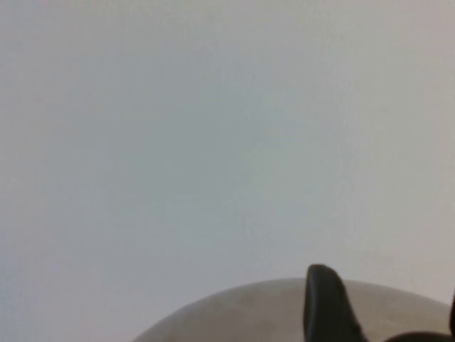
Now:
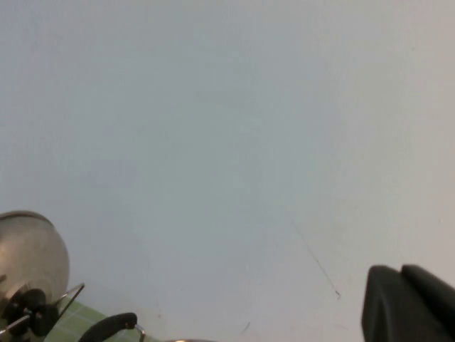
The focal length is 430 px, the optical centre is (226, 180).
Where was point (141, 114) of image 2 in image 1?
[131, 192]
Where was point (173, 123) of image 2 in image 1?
[180, 199]
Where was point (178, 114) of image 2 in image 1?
[186, 183]
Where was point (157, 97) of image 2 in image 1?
[151, 164]
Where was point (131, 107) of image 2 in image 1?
[116, 184]
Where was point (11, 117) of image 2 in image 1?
out of view
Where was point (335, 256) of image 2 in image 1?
out of view
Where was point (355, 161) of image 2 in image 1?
out of view
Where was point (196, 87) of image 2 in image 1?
[208, 139]
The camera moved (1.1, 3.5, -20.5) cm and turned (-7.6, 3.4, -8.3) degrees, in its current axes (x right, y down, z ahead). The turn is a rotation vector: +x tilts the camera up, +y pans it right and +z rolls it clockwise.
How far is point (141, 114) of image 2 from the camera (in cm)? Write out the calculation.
Same point in image 1: (131, 192)
Lens distortion: small
Corrected for the turn = (131, 192) rotated by (7.6, -3.4, 8.3) degrees = (107, 119)
Disparity in x = 107 - 141 = -34 px
Pixels from centre = 107 - 226 = -119 px
Depth = (focal length × move right - pixels from centre × move ahead) / disparity = (430 × 1.1 - (-119) × (-20.5)) / (-34) = (473 - 2439.5) / (-34) = -1966.5 / (-34) = 57.8 cm
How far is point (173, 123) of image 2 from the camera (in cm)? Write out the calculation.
Same point in image 1: (180, 199)
Lens distortion: small
Corrected for the turn = (180, 199) rotated by (7.6, -3.4, 8.3) degrees = (156, 133)
Disparity in x = 156 - 173 = -17 px
Pixels from centre = 156 - 226 = -70 px
Depth = (focal length × move right - pixels from centre × move ahead) / disparity = (430 × 1.1 - (-70) × (-20.5)) / (-17) = (473 - 1435) / (-17) = -962 / (-17) = 56.6 cm
